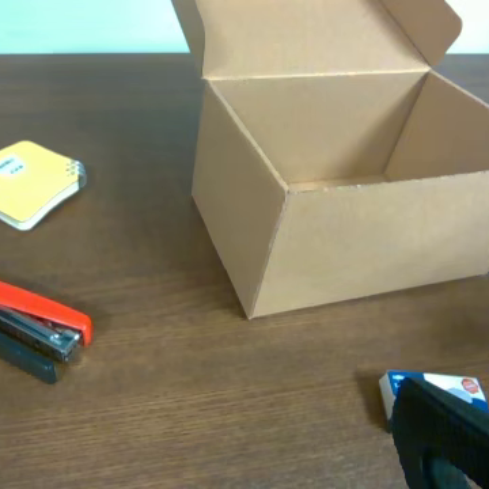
Along the viewing direction, how far away is the cardboard box at <366, 208>, in inches? Roughly is fine. Return JSON.

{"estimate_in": 9}

How far laterally do the gripper fingers have to travel to be aligned with the red stapler at <30, 330>, in inches? Roughly is fine. Return JSON. Positive means right.

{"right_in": -3}

Does the hand's line of travel pass the cardboard box at <366, 208> at a distance of 2 in or less? Return JSON.

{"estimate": false}

